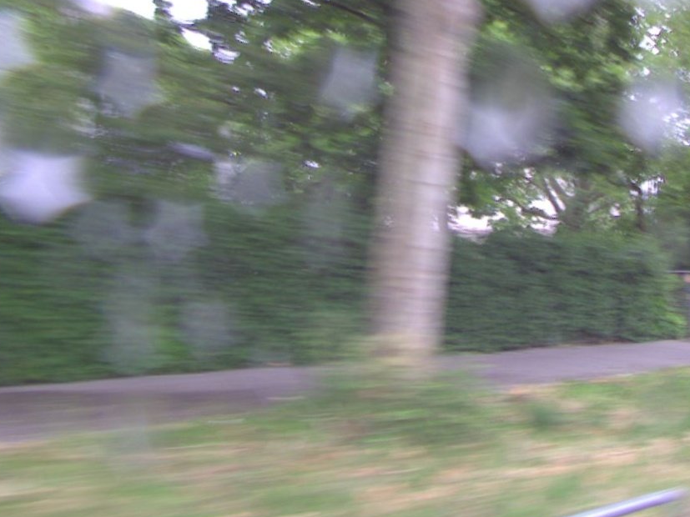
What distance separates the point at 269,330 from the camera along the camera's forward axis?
33.2 ft

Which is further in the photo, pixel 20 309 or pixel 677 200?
pixel 677 200

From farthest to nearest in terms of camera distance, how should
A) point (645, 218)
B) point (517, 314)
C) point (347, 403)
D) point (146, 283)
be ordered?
1. point (645, 218)
2. point (517, 314)
3. point (146, 283)
4. point (347, 403)

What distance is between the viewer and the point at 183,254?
9.35m

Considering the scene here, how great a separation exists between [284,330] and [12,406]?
11.9ft

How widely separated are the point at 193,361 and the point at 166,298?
74 centimetres

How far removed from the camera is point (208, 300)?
960 centimetres

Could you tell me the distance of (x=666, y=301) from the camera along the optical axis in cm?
1531

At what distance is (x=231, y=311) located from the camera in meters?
9.83

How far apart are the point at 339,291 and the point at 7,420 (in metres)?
4.97

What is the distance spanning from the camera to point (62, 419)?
262 inches

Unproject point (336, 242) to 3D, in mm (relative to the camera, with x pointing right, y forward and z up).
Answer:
(-90, 10667, 194)

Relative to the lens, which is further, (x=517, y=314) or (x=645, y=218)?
(x=645, y=218)

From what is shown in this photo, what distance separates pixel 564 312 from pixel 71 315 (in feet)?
26.3

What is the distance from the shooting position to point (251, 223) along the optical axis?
9970 mm

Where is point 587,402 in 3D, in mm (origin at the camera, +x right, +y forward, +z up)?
(2459, 8175, -1399)

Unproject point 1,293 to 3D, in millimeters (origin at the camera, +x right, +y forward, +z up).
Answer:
(-3344, 8366, -331)

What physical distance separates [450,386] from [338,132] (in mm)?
7254

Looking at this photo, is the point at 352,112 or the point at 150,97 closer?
the point at 150,97

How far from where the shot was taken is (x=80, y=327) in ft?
29.2

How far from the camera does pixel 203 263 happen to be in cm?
958

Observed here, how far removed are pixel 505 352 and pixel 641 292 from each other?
4.09 metres

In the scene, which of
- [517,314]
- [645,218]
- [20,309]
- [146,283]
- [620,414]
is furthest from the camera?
[645,218]
